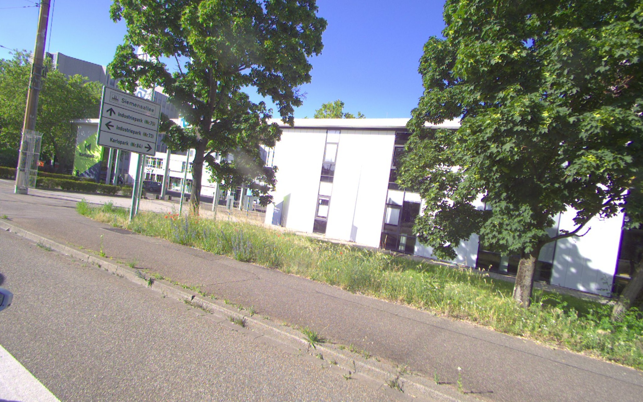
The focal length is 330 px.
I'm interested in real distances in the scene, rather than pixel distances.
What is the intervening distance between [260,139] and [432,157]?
7.67 meters

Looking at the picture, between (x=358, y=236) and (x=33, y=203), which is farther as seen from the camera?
(x=358, y=236)

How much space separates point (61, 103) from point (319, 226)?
42.2 m

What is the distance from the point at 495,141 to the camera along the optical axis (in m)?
5.09

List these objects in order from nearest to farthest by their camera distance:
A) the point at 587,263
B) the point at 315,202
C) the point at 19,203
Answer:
the point at 19,203, the point at 587,263, the point at 315,202

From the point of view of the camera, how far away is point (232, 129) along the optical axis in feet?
43.6

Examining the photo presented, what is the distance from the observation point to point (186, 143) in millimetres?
13834

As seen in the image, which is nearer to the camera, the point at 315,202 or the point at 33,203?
the point at 33,203

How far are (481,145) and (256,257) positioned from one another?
5361mm

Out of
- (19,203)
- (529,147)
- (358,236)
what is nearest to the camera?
(529,147)

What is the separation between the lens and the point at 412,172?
9072mm

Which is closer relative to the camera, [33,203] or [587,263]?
[33,203]

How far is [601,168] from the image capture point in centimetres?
460

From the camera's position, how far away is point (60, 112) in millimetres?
44628

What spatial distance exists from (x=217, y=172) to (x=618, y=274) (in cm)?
1969

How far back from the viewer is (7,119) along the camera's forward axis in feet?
137

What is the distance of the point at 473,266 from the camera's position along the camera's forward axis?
1909cm

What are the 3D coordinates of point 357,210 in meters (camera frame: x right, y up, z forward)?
(2.44, -0.04, 23.14)

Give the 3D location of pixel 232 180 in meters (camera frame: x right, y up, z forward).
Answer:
(-4.85, 1.53, 17.81)

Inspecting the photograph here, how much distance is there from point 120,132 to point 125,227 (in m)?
3.01

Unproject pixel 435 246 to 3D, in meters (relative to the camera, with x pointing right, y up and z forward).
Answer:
(3.15, -0.98, 9.26)

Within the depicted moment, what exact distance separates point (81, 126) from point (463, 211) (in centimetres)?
5316

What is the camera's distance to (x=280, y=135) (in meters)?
12.7
